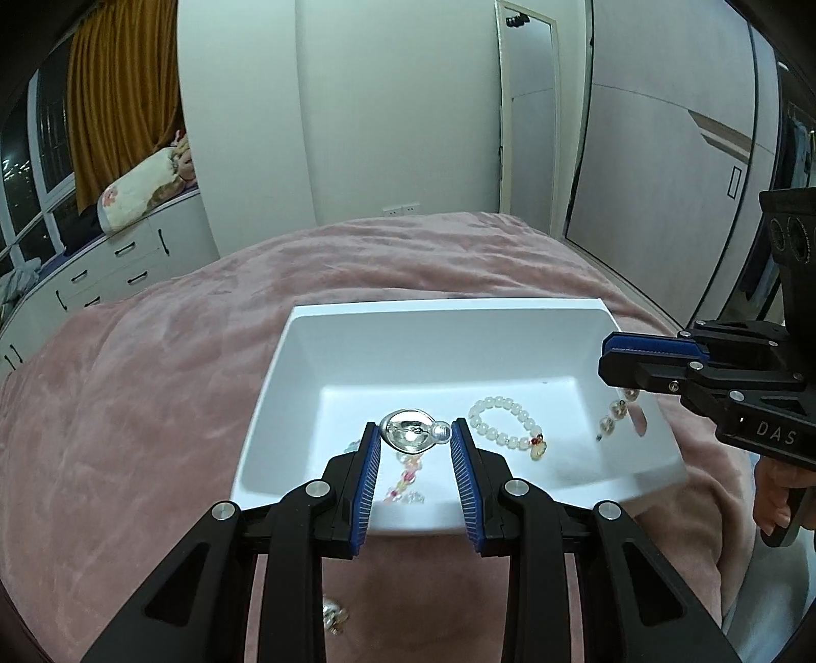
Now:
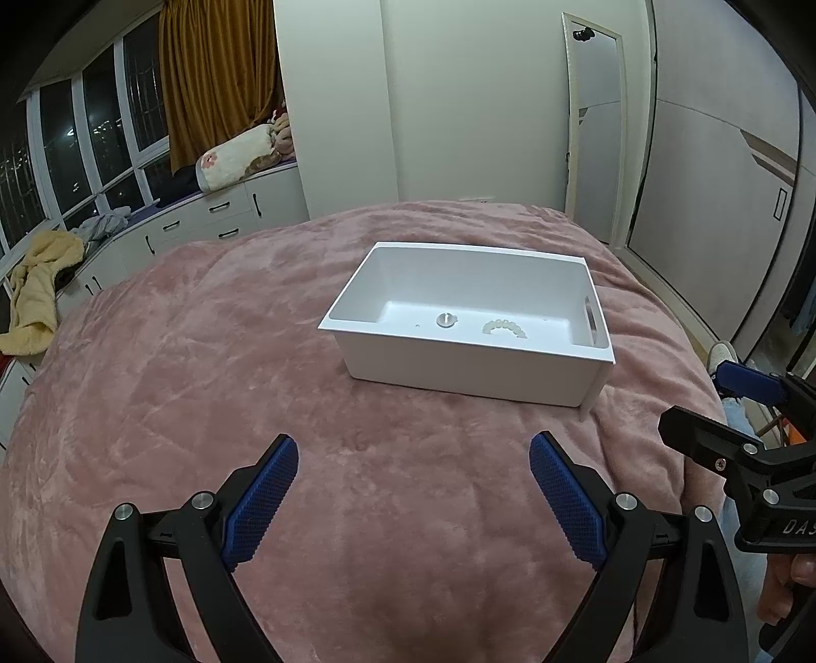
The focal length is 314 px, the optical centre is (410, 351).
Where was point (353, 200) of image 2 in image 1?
[264, 226]
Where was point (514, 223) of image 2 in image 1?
[469, 240]
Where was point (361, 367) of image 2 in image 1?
hidden
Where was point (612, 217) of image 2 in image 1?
[548, 209]
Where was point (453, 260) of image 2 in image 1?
[417, 327]
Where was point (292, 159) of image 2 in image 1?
[195, 186]
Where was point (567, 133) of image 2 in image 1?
[499, 126]
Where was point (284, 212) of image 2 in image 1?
[191, 247]
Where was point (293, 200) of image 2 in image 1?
[201, 232]
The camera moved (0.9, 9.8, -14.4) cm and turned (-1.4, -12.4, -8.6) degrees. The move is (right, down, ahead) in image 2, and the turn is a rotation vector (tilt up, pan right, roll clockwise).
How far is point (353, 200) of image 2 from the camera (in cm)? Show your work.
Match in image 1: (264, 226)
Lens distortion: too large to triangulate
Depth by eye ≈ 116.7 cm
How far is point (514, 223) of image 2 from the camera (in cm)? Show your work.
Match in image 1: (469, 240)
Lens distortion: too large to triangulate
Depth by eye ≈ 59.2 cm
